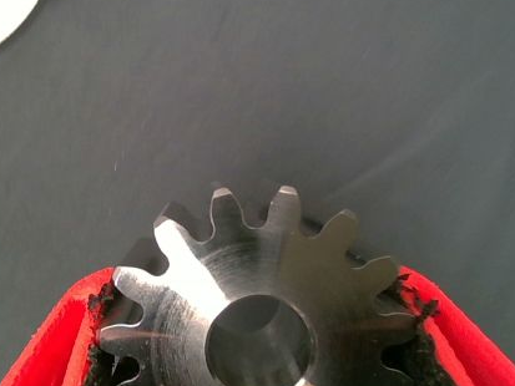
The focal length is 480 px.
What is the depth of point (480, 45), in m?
0.24
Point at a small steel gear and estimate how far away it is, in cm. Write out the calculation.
Pixel: (257, 341)
Opposite edges: (117, 323), (414, 323)
Size in the image = 414 - 117 = 297 px
True size ≈ 4.7 cm
Distance = focal length · true size / size in the image = 480 · 4.7 / 297 = 7.6 cm
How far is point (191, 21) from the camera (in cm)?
22.8
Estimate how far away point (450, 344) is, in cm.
7.4
